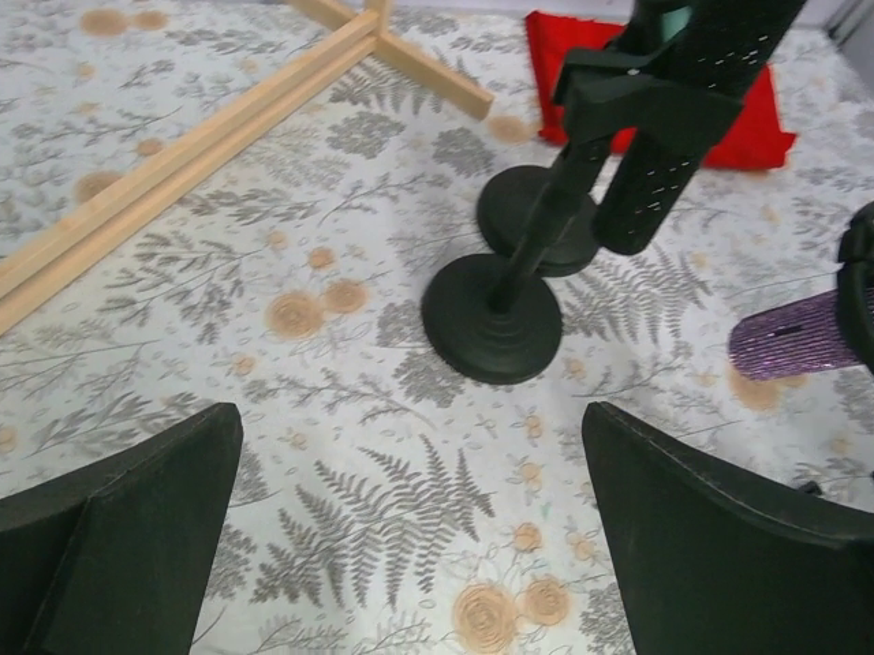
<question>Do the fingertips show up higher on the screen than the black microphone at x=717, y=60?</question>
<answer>no</answer>
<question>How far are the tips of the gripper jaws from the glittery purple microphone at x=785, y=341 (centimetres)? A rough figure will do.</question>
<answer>23</answer>
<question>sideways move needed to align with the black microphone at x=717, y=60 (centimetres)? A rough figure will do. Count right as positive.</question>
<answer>13</answer>
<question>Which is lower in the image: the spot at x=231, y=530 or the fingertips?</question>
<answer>the spot at x=231, y=530</answer>
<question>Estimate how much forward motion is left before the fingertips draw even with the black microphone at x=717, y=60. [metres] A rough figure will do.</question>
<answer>0.17</answer>
